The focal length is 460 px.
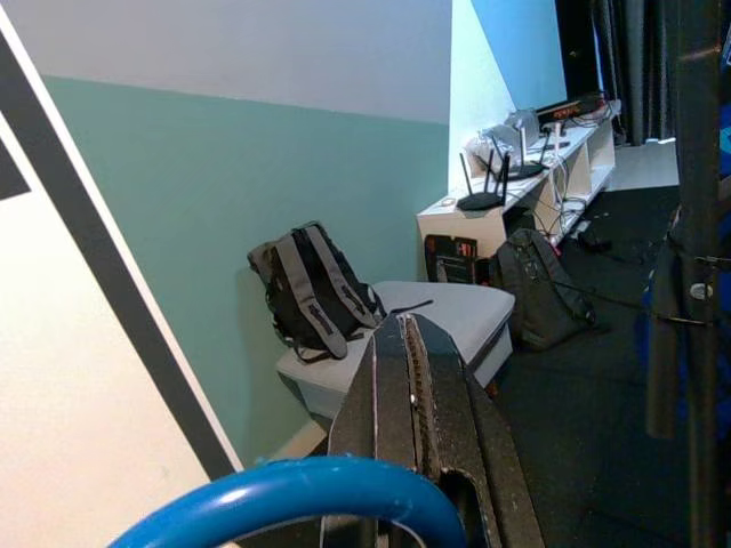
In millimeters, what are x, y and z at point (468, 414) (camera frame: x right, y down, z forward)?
(17, 23, 74)

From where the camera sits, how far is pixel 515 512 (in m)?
0.063

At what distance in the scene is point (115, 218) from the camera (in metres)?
1.028

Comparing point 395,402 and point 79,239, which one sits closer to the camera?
point 395,402

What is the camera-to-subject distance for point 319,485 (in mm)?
70

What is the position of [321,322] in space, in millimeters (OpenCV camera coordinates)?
(-117, 145, 1231)

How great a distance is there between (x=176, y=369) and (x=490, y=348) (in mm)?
809

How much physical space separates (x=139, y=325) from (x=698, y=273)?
1087 millimetres

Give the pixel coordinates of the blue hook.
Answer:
(287, 496)

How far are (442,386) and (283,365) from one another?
50.44 inches

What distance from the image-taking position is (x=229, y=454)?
1252mm

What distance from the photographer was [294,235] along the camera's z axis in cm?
126.5

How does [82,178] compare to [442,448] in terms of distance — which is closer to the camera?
[442,448]

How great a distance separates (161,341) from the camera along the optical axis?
110.9 cm

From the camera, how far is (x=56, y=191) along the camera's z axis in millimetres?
949

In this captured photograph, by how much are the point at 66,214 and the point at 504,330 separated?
1109mm

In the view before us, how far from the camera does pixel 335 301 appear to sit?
1.294m

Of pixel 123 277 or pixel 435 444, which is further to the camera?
pixel 123 277
